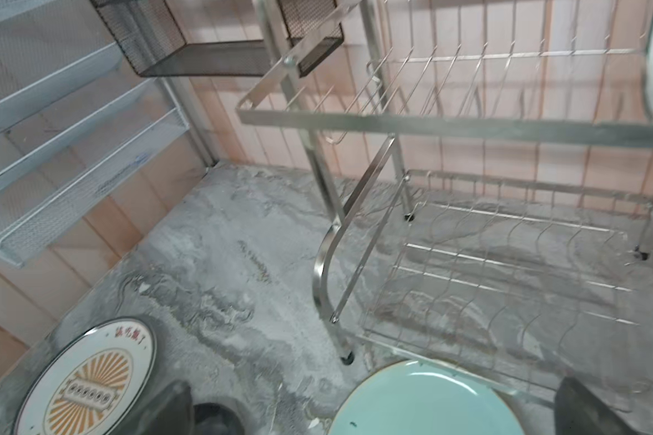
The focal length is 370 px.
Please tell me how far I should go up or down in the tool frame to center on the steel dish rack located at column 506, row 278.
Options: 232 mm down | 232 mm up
232 mm down
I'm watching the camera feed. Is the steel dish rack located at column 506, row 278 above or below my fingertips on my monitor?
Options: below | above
above
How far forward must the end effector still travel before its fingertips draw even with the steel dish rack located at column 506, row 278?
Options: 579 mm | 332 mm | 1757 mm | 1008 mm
332 mm
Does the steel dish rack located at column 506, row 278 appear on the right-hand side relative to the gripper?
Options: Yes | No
Yes
